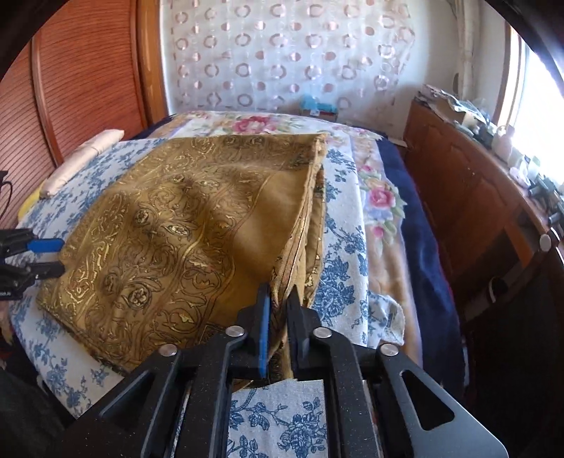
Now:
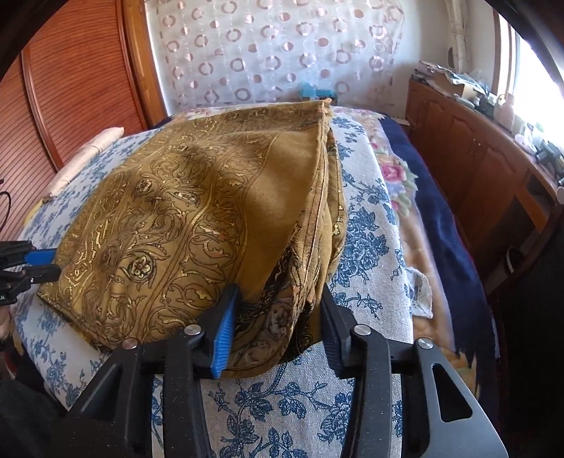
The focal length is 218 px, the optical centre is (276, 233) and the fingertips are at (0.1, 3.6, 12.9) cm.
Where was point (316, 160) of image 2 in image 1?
[299, 208]
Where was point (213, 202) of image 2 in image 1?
[203, 239]
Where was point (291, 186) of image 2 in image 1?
[274, 232]
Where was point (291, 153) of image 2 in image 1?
[278, 199]
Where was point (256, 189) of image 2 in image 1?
[243, 233]
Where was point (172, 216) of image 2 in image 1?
[166, 252]
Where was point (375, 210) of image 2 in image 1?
[350, 260]
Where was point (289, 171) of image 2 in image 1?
[274, 217]
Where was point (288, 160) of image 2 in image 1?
[275, 206]
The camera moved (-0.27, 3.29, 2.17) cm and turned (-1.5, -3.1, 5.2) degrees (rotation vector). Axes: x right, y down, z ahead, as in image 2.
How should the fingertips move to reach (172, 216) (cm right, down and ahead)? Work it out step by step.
Match in image 1: (166, 252)
Lens distortion: too large to triangulate
Depth ≈ 14.2 cm
Right of the camera ≈ -7.4 cm
Down from the camera ≈ -1.2 cm
Offset = (right, down, depth) − fingertips = (-7.4, -1.2, 14.2) − (0.1, 3.6, 12.9) = (-7.5, -4.8, 1.3) cm
Would closing now pinch that exact spot? no
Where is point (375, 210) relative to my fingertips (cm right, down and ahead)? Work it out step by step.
Match in image 1: (350, 260)
Lens distortion: too large to triangulate
Depth ≈ 16.9 cm
Right of the camera ≈ 8.4 cm
Down from the camera ≈ -1.9 cm
Offset = (right, down, depth) − fingertips = (8.4, -1.9, 16.9) − (0.1, 3.6, 12.9) = (8.3, -5.5, 4.0) cm
Would closing now pinch that exact spot? no
